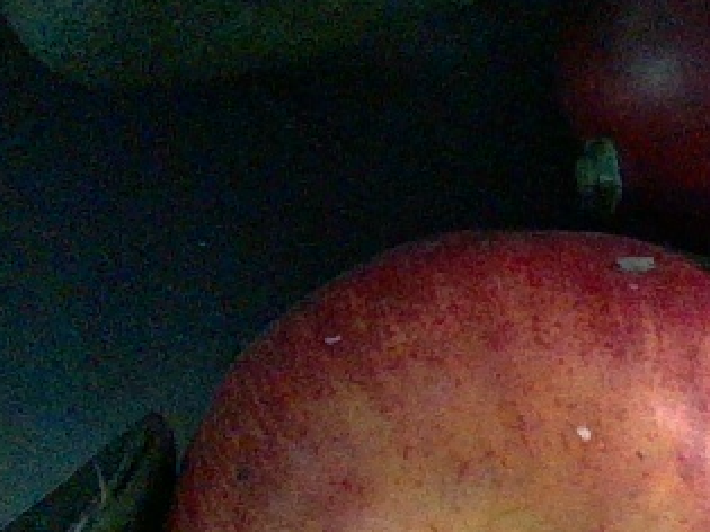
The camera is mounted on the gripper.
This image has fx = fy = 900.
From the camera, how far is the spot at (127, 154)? 14.6 cm.
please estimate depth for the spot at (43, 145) 14.7 cm.
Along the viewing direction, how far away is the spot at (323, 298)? 8.9 cm.
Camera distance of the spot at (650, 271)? 8.3 cm.
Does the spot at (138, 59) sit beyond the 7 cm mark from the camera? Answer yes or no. Yes.
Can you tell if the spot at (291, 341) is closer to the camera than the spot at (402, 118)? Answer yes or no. Yes.
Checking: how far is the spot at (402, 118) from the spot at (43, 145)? 5.7 cm.
